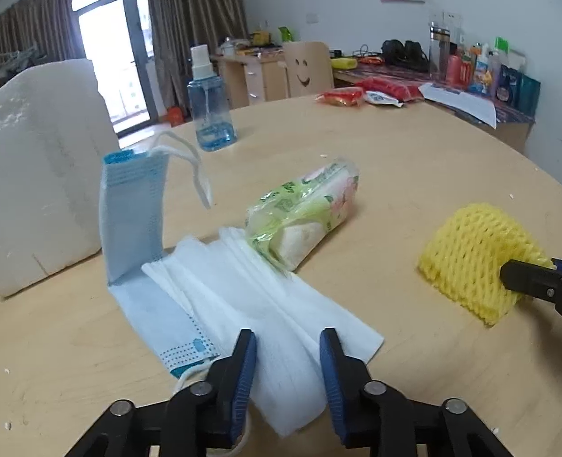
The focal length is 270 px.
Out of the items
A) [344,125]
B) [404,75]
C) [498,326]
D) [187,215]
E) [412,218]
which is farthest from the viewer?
[404,75]

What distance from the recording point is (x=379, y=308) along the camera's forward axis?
0.433ft

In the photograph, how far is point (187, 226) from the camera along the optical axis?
200mm

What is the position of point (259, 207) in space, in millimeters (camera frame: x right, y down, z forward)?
(-13, -12, 160)

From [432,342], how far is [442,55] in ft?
3.46

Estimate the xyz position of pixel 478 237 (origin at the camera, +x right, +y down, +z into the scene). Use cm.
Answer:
(12.2, 0.1, 13.8)

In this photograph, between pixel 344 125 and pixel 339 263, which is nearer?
pixel 339 263

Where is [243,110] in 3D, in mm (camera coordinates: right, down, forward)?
(-62, -199, 425)

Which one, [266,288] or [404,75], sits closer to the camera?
[266,288]

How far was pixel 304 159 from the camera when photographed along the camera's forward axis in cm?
26.4

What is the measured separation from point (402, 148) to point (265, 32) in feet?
8.83

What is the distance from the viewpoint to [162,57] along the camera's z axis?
8.284ft

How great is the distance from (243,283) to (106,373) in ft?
0.32

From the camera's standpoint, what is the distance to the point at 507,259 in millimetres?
124

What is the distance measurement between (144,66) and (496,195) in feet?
12.03

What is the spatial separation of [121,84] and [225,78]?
1.64m

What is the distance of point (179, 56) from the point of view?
2559 mm

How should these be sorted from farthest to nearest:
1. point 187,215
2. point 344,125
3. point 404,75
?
1. point 404,75
2. point 344,125
3. point 187,215

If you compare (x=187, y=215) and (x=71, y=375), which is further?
(x=187, y=215)

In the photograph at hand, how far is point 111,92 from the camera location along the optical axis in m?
2.63

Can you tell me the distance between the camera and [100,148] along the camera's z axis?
0.715 feet

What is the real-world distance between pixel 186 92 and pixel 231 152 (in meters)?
3.01

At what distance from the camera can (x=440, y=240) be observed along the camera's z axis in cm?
14.3
